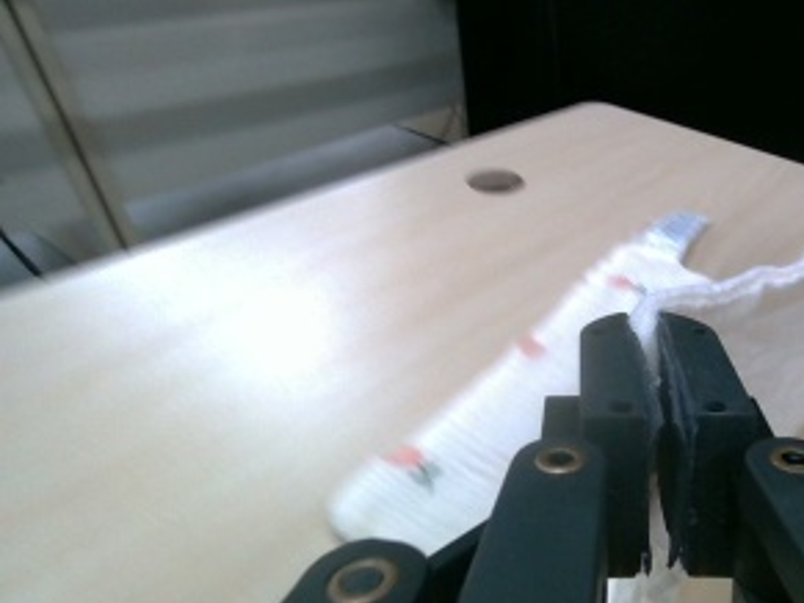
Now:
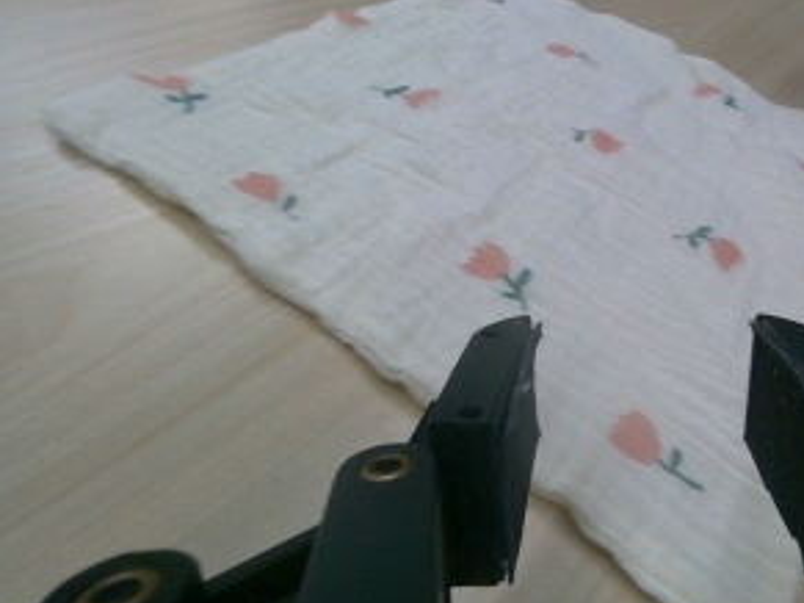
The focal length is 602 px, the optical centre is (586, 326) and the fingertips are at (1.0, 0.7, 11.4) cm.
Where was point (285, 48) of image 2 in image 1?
[488, 395]
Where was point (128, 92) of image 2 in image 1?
[383, 479]
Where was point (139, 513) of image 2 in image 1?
out of view
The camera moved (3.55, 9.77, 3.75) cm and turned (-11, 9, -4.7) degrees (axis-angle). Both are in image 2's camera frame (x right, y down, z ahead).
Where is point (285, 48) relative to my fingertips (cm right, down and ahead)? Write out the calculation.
Match in image 1: (488, 395)
Lens distortion: small
Corrected for the turn = (488, 395) rotated by (11, -9, 4.7) degrees = (387, 267)
Parallax in y = 267 - 48 = 219 px
Pixels from centre = 267 - 326 = -59 px
Depth = (focal length * move down - pixels from centre * move ahead) / parallax = (602 * 9.77 - (-59) * 3.75) / 219 = (5881.54 - (-221.25)) / 219 = 6102.79 / 219 = 27.9 cm
Right of the camera ~ -14.1 cm
Down from the camera ~ -13.0 cm
From the fingertips = (right, down, depth) - fingertips = (-14.1, -13.0, 27.9) - (1.0, 0.7, 11.4) = (-15.1, -13.7, 16.5) cm
Between the fingers? no
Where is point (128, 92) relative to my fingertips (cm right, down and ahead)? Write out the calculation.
Match in image 1: (383, 479)
Lens distortion: small
Corrected for the turn = (383, 479) rotated by (11, -9, 4.7) degrees = (270, 345)
Parallax in y = 345 - 92 = 253 px
Pixels from centre = 345 - 326 = 19 px
Depth = (focal length * move down - pixels from centre * move ahead) / parallax = (602 * 9.77 - 19 * 3.75) / 253 = (5881.54 - 71.25) / 253 = 5810.29 / 253 = 23.0 cm
Right of the camera ~ -17.7 cm
Down from the camera ~ -9.1 cm
From the fingertips = (right, down, depth) - fingertips = (-17.7, -9.1, 23.0) - (1.0, 0.7, 11.4) = (-18.7, -9.8, 11.6) cm
Between the fingers? no
